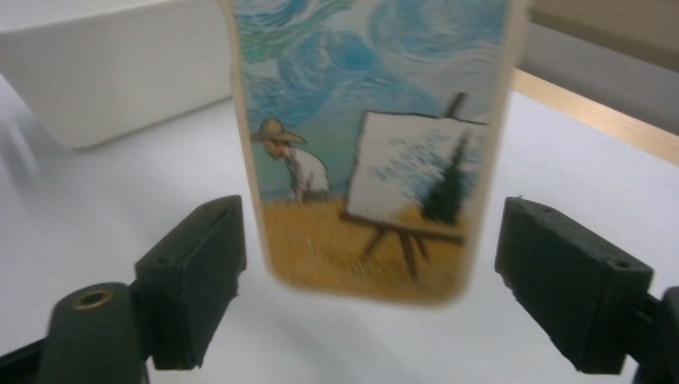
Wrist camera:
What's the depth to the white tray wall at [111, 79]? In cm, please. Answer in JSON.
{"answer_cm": 25.0}

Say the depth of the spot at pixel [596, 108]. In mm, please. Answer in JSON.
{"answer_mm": 387}

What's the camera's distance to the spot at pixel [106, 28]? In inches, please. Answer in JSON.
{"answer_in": 9.1}

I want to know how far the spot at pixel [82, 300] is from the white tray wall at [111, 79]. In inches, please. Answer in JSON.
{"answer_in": 9.7}

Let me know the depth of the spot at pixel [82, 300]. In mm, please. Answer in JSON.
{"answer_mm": 60}

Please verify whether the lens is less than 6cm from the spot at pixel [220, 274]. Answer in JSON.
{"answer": false}

